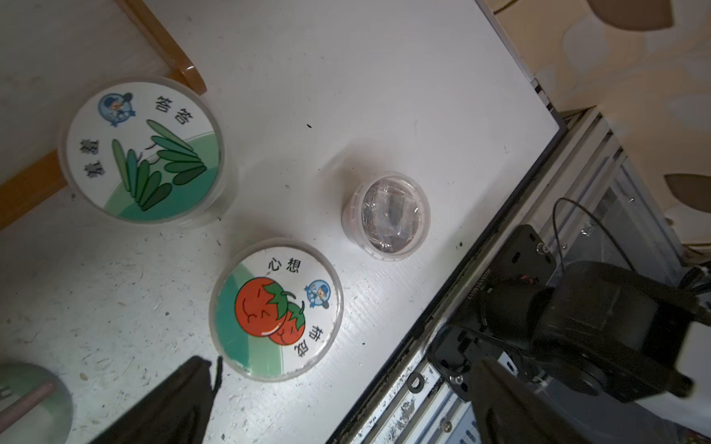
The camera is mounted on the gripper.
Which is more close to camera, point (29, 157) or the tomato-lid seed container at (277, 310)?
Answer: The tomato-lid seed container at (277, 310).
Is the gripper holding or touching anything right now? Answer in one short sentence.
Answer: The gripper doesn't appear to be holding or touching anything.
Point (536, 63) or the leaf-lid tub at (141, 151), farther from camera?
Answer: Point (536, 63) sits farther back.
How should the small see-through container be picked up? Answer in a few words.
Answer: Grip its sides gently, keeping it upright.
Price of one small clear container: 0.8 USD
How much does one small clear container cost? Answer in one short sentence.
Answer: One small clear container costs 0.8 USD.
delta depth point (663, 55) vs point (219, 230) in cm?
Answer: Just about 10 cm.
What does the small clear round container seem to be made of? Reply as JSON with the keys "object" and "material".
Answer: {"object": "small clear round container", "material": "plastic"}
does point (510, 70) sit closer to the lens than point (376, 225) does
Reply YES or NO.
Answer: NO
